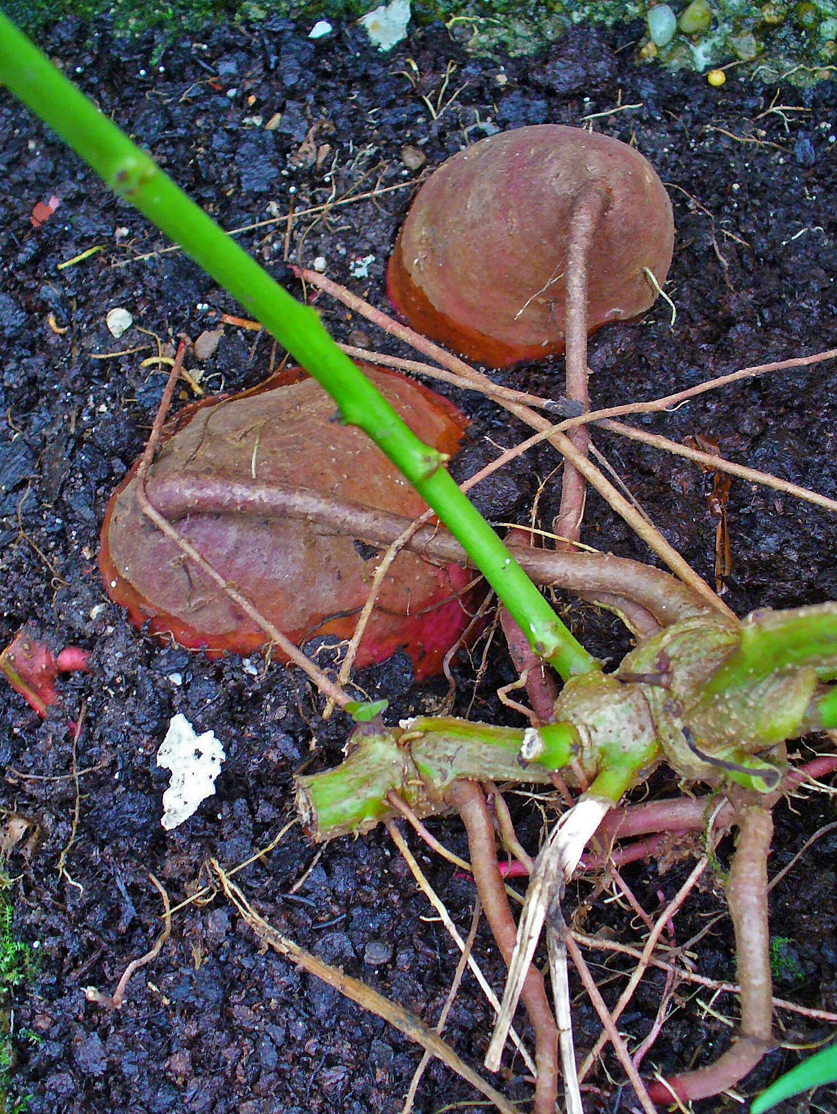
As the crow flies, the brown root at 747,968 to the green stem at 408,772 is 2.7 inches.
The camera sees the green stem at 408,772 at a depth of 8.6 inches.
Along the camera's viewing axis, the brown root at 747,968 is 8.0 inches out.
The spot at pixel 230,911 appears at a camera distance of 9.8 inches.
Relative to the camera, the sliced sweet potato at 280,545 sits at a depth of 9.5 inches.
